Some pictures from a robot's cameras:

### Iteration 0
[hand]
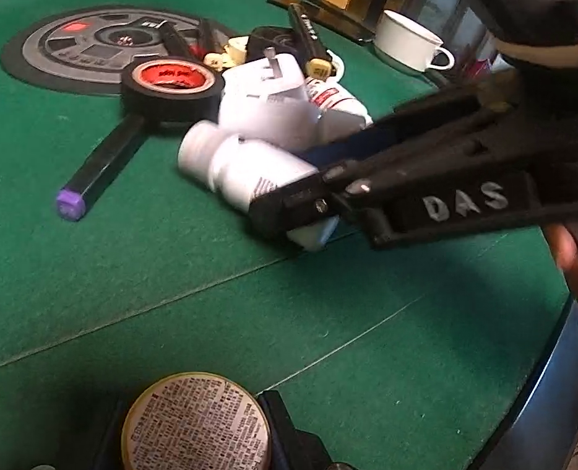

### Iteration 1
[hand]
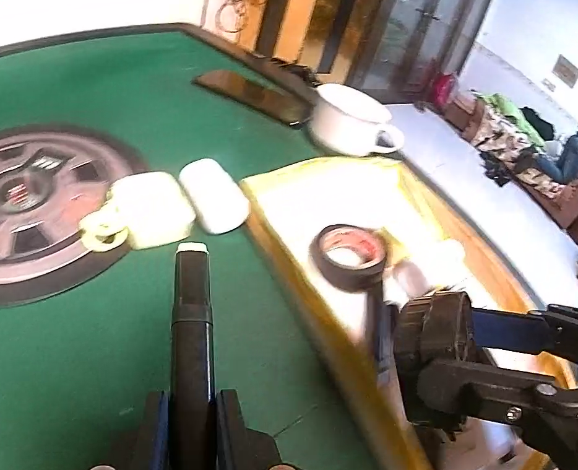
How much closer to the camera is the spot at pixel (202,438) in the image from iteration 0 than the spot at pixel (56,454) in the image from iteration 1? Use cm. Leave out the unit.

4.9

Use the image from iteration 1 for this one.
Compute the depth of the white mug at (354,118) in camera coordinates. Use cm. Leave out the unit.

38.9

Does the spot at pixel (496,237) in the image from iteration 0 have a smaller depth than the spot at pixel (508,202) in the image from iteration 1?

Yes

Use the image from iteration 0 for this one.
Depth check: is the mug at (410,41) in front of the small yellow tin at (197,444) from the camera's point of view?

No

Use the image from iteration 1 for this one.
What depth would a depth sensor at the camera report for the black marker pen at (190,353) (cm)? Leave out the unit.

11.7

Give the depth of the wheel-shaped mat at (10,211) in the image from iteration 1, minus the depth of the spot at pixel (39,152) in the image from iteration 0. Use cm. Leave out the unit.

4.6

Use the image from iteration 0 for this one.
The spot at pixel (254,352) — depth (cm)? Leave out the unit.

15.6

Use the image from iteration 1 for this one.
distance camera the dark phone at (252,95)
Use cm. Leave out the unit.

47.5

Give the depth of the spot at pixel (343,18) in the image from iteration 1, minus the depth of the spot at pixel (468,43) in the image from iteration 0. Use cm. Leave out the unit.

-173.3

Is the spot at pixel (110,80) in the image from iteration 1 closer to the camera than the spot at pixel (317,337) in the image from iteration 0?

No

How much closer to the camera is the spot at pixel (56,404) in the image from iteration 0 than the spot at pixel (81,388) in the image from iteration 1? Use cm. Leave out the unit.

5.7

